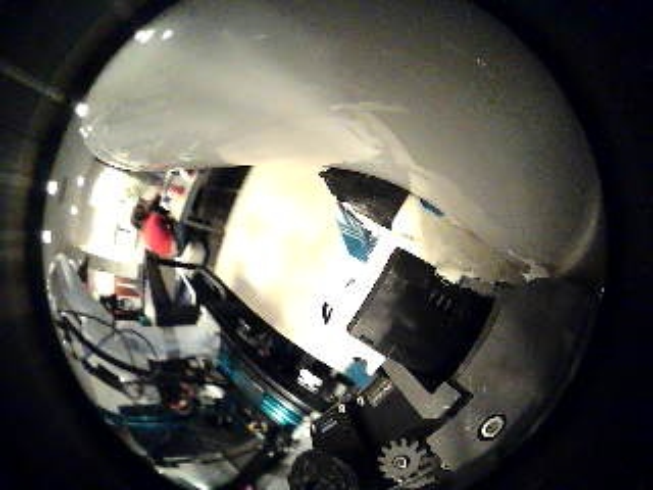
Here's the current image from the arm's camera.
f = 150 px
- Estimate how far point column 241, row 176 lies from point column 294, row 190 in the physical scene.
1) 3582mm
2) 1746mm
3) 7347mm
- 2) 1746mm
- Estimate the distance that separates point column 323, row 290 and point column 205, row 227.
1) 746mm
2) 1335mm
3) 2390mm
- 2) 1335mm
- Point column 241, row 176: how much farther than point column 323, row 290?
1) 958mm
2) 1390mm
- 2) 1390mm
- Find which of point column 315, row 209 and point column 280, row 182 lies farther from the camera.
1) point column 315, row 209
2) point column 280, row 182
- 2) point column 280, row 182
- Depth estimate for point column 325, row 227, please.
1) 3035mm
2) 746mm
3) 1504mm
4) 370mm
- 4) 370mm
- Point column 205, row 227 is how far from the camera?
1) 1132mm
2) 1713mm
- 1) 1132mm
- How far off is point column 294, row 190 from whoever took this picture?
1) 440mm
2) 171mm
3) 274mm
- 1) 440mm
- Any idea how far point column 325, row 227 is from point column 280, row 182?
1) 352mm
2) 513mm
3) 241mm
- 3) 241mm
